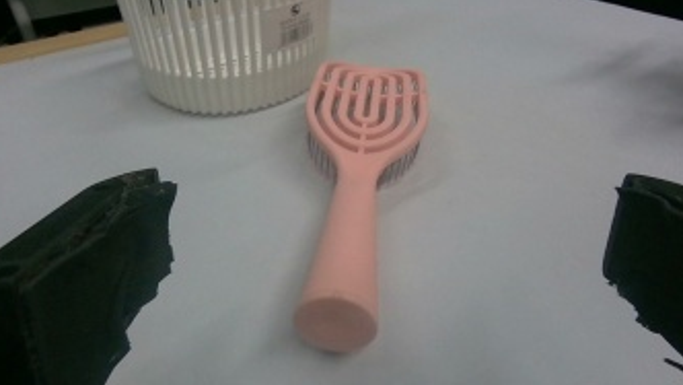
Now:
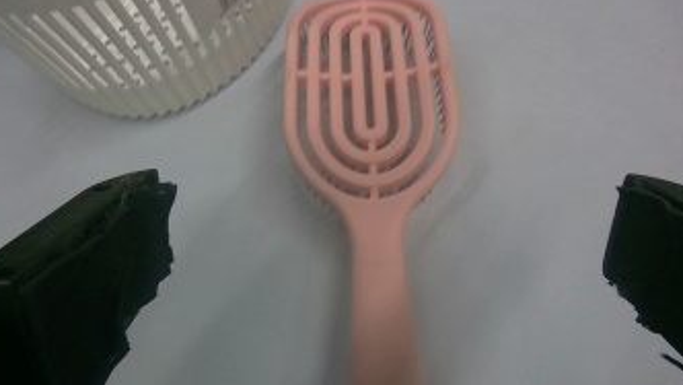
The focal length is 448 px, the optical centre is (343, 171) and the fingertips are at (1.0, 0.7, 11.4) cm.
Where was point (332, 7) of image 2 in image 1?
[352, 66]
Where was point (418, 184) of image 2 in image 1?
[394, 147]
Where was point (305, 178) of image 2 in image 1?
[316, 136]
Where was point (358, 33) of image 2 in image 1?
[367, 78]
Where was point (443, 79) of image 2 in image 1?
[419, 101]
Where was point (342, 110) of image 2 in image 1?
[348, 105]
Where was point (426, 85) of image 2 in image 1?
[408, 102]
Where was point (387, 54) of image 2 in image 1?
[384, 88]
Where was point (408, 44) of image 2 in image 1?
[400, 89]
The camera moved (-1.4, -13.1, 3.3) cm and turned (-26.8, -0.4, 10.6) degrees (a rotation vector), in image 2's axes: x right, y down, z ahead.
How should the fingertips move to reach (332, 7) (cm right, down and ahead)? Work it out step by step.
Match in image 1: (352, 66)
Lens distortion: small
Without the rotation = (352, 66) rotated by (26.8, 0.4, -10.6) degrees = (310, -203)
Disparity in y = -203 − 7 = -210 px
Pixels from centre = -203 − 171 = -374 px
Depth = (focal length × move down − pixels from centre × move ahead) / disparity = (448 × (-13.1) − (-374) × 3.3) / (-210) = (-5868.8 − (-1234.2)) / (-210) = -4634.6 / (-210) = 22.1 cm
Right of the camera = (x − centre x) × depth / focal length = (332 − 343) × 22.1 / 448 = -0.5 cm
Down from the camera = (y − centre y) × depth / focal length = (7 − 171) × 22.1 / 448 = -8.1 cm
Offset = (right, down, depth) − fingertips = (-0.5, -8.1, 22.1) − (1.0, 0.7, 11.4) = (-1.5, -8.8, 10.7) cm
Would closing now pinch that exact spot? no
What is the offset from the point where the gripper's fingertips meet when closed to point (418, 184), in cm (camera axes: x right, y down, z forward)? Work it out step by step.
Match in image 1: (394, 147)
Lens distortion: small
Without the rotation = (394, 147) rotated by (26.8, 0.4, -10.6) degrees = (378, -97)
Disparity in y = -97 − 184 = -281 px
Pixels from centre = -97 − 171 = -268 px
Depth = (focal length × move down − pixels from centre × move ahead) / disparity = (448 × (-13.1) − (-268) × 3.3) / (-281) = (-5868.8 − (-884.4)) / (-281) = -4984.4 / (-281) = 17.7 cm
Right of the camera = (x − centre x) × depth / focal length = (418 − 343) × 17.7 / 448 = 3.0 cm
Down from the camera = (y − centre y) × depth / focal length = (184 − 171) × 17.7 / 448 = 0.5 cm
Offset = (right, down, depth) − fingertips = (3.0, 0.5, 17.7) − (1.0, 0.7, 11.4) = (2.0, -0.2, 6.3) cm
Would closing now pinch that exact spot? no
